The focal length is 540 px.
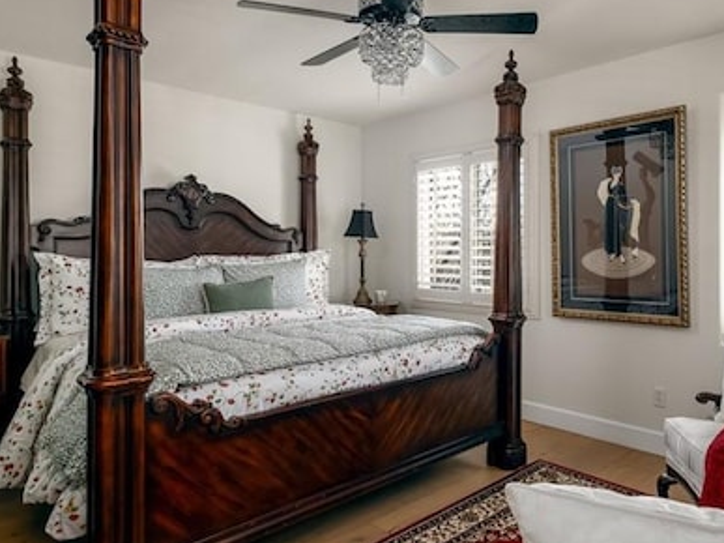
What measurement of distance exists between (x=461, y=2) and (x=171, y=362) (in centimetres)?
212

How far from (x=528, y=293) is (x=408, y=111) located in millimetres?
1979

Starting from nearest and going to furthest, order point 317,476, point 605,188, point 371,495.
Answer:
1. point 317,476
2. point 371,495
3. point 605,188

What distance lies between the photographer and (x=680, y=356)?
313 centimetres

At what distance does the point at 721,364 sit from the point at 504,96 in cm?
201

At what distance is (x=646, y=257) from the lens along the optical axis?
3.28m

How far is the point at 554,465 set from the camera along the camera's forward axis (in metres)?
3.11

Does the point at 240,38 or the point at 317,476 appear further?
the point at 240,38

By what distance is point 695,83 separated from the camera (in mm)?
2996

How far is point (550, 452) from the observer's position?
3348 mm

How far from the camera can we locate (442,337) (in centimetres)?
300

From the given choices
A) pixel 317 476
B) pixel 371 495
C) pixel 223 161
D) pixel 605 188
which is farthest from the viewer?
pixel 223 161

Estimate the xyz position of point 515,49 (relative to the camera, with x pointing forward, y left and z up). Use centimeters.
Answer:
(324, -97, 139)

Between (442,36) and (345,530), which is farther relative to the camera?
(442,36)

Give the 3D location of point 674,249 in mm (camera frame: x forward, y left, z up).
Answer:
(3135, -1939, 133)

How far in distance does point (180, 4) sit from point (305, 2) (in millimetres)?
639

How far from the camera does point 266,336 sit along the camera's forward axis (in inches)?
107

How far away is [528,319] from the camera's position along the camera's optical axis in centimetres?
398

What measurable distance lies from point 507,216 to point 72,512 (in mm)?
2430

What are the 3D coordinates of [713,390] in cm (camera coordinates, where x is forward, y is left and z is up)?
(298, -207, -70)

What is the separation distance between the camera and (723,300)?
116 inches

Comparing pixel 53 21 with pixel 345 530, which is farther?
pixel 53 21

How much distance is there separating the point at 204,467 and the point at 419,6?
2.06 metres
